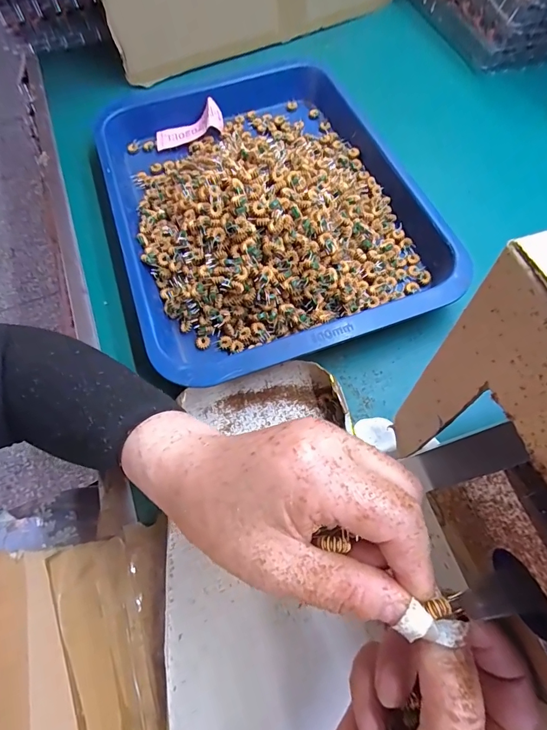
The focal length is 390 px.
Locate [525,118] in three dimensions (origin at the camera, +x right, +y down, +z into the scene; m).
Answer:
(0.362, -0.353, 0.559)

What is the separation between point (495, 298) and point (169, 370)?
0.24m

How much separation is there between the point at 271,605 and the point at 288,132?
1.588ft

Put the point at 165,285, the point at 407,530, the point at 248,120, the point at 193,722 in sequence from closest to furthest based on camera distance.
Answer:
the point at 407,530, the point at 193,722, the point at 165,285, the point at 248,120

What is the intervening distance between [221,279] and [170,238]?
0.274 feet

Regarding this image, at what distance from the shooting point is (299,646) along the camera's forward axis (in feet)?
0.84

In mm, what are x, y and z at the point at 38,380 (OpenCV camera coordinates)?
(-156, 11, 258)

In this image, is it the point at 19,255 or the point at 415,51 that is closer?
the point at 415,51

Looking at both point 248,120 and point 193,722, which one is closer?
point 193,722

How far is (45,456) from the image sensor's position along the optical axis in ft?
1.32

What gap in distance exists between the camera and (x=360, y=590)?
0.15 meters

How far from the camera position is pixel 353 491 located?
144 mm

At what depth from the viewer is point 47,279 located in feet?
4.29

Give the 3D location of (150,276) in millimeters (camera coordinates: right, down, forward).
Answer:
(-118, -84, 372)

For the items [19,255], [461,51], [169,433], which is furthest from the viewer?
[19,255]

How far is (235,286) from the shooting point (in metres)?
0.33

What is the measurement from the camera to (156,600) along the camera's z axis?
27.1 cm

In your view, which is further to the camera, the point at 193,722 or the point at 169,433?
the point at 193,722

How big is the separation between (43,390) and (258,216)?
0.21 meters

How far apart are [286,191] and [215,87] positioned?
23.3cm

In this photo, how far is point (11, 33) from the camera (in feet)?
1.75

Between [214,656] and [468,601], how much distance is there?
183 mm

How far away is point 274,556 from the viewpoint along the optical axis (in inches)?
6.18
